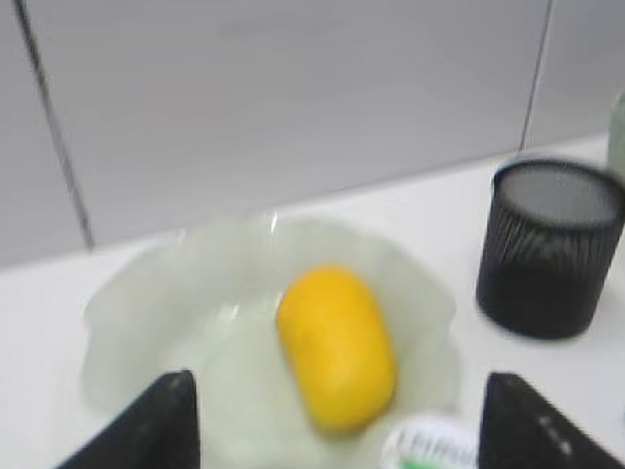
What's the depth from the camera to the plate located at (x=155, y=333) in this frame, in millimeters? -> Estimated at 415mm.
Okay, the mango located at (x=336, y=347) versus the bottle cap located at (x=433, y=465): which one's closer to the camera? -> The bottle cap is closer to the camera.
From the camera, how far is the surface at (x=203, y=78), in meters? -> Somewhere near 0.478m.
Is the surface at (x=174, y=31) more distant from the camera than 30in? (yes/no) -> No.
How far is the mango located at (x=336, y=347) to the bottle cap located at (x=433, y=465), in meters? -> roughly 0.191m
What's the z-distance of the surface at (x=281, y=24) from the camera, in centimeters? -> It's roughly 48.0cm from the lens.
